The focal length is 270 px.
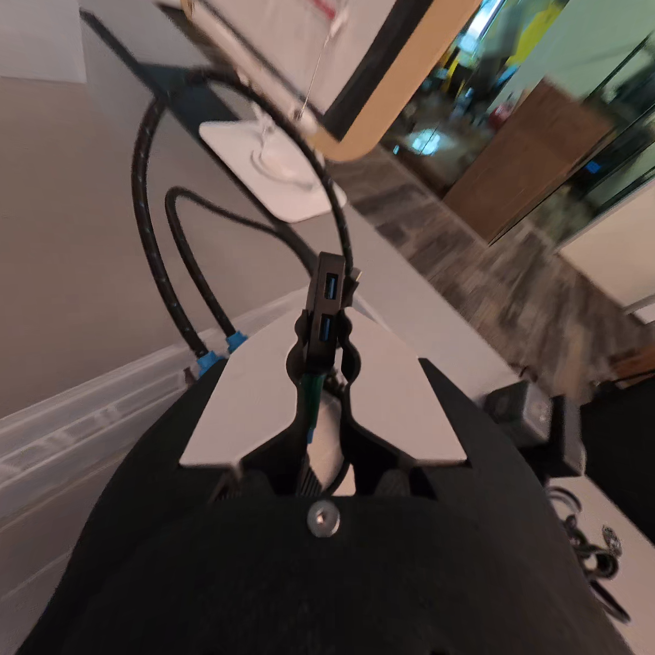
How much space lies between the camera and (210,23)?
1.015 feet

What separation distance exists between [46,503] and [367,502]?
0.791 feet

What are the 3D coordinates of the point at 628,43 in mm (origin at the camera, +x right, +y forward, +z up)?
(4261, 3894, 4029)

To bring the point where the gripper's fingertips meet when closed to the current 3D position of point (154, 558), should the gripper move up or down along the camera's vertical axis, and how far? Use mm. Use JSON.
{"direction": "down", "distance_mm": 45}

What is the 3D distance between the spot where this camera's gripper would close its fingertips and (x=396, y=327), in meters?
0.27

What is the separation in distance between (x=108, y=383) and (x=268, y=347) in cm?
10.0

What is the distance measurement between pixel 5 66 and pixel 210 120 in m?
0.23

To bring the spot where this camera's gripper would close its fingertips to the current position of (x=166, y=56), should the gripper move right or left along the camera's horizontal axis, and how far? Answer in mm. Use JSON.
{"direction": "left", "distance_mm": 293}

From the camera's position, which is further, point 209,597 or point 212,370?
point 212,370

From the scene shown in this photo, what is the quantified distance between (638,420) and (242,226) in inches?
28.67

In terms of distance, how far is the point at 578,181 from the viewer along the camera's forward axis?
14.660 feet

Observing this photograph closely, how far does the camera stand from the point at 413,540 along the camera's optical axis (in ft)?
0.15

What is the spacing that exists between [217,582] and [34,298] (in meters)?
0.31

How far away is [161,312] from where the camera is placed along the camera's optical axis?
269mm

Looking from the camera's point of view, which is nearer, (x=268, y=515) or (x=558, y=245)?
(x=268, y=515)

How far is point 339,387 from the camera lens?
28.2cm

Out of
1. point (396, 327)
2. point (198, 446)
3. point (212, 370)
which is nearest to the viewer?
point (198, 446)

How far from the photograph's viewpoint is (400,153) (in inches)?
102.55

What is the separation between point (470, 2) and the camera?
8.69 inches

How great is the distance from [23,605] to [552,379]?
7.507 ft

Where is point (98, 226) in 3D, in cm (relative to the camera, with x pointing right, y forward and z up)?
(-24.0, 28.8, 10.6)

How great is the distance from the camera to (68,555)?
0.561 feet

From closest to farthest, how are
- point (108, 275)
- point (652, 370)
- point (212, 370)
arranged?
point (212, 370), point (108, 275), point (652, 370)

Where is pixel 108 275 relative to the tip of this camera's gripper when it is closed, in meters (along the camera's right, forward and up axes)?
(-0.211, 0.122, 0.044)

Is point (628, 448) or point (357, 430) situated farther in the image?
point (628, 448)

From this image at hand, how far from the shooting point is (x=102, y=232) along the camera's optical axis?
286mm

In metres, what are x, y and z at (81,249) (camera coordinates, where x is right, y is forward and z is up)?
(-0.240, 0.269, 0.076)
